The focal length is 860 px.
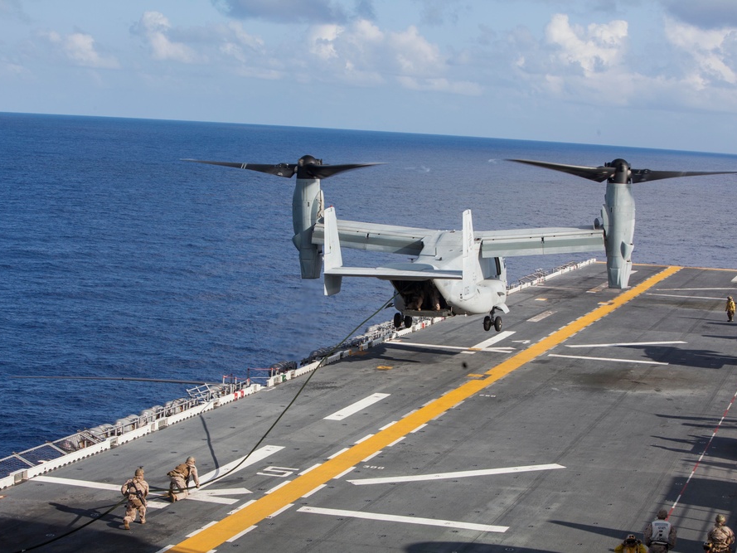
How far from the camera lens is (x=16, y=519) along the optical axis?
2419 centimetres

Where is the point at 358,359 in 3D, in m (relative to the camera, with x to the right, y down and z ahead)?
(-0.52, 4.34, 45.15)

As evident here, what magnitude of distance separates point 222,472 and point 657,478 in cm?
1429

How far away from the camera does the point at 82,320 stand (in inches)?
2765

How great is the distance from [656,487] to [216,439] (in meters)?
15.4

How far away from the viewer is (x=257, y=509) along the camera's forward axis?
83.0ft

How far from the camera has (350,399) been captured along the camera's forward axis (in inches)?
1468

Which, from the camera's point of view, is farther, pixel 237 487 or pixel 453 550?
pixel 237 487

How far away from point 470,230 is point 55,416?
93.5ft

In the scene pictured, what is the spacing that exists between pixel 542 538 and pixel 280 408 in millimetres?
15098

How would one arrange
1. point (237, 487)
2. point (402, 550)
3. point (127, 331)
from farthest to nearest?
point (127, 331) → point (237, 487) → point (402, 550)

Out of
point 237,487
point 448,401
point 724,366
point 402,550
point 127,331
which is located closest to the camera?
point 402,550

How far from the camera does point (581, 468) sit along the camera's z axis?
29134mm

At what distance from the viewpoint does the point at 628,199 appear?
3835cm

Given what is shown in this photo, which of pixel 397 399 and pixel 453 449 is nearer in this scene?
pixel 453 449

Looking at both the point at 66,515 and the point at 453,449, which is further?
the point at 453,449

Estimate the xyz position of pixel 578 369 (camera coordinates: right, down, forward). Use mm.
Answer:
(10534, 4664, 43348)

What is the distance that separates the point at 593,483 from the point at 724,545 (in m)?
8.88

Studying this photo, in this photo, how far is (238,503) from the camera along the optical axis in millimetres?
25799

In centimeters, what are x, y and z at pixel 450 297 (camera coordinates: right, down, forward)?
(368, 93, 3867)

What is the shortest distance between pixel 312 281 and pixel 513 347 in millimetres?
14840

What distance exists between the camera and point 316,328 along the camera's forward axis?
7011 cm

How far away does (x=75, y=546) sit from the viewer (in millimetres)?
22615
